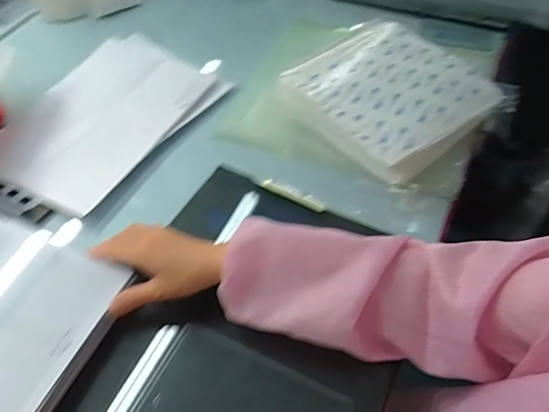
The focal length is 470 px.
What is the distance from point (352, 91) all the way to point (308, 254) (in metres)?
0.26

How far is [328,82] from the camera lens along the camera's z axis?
61.0 centimetres

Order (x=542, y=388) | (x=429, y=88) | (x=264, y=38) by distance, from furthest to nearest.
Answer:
(x=264, y=38), (x=429, y=88), (x=542, y=388)

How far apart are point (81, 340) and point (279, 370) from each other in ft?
0.62

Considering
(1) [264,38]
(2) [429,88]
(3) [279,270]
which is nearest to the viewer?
(3) [279,270]

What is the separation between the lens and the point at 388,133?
550 mm

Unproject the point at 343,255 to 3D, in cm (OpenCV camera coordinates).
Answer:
(6.4, 4.6, 43.4)

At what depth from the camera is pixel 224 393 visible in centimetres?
43.7

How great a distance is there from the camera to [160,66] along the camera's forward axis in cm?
73.3

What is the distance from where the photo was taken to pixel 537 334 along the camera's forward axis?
0.36 m

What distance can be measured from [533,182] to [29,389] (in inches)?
51.07

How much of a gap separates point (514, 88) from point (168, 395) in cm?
61.6

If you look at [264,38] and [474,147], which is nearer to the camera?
[474,147]

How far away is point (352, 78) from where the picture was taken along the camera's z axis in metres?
0.61

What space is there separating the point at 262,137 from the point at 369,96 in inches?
5.90

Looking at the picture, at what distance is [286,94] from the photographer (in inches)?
24.41

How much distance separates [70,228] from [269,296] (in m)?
0.28

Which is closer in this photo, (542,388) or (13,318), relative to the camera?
(542,388)

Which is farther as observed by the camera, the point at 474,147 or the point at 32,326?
the point at 474,147

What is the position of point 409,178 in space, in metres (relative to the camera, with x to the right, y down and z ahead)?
(0.163, -0.033, 0.566)

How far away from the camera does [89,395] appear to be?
1.517ft

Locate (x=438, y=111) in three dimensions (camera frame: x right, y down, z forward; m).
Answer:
(0.204, -0.117, 0.585)

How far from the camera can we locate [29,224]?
54.8 cm
